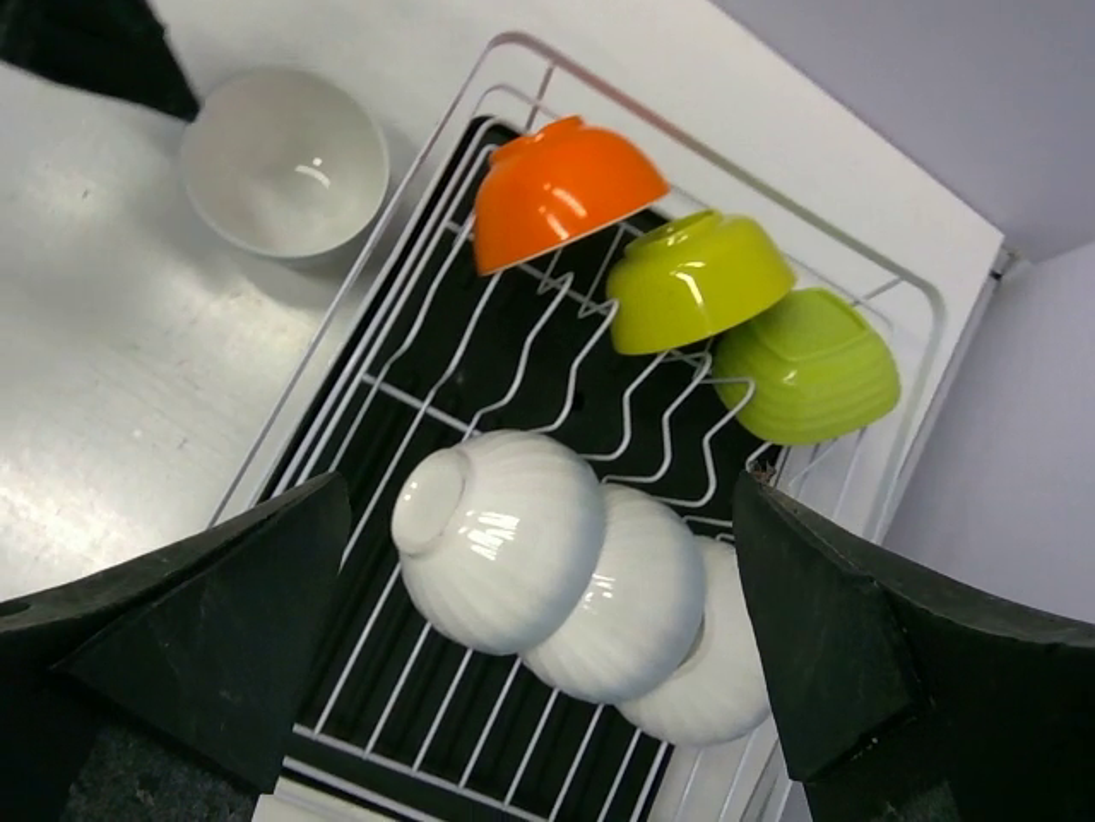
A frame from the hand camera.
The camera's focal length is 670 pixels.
> The white bowl located at (500, 512) — how wide is it in reality?
~10.2 cm
> Please tell me the depth of the orange bowl located at (572, 178) as seen from the camera.
~33.5 cm
> How wide does the hand have to open to take the orange bowl located at (572, 178)?
~9.1 cm
> What's the straight distance from the lime green glossy round bowl located at (705, 273) over to the dish rack located at (420, 726)?
~30.0 cm
> Who's closer to the camera, the dish rack located at (420, 726) or the white bowl located at (500, 512)?
the white bowl
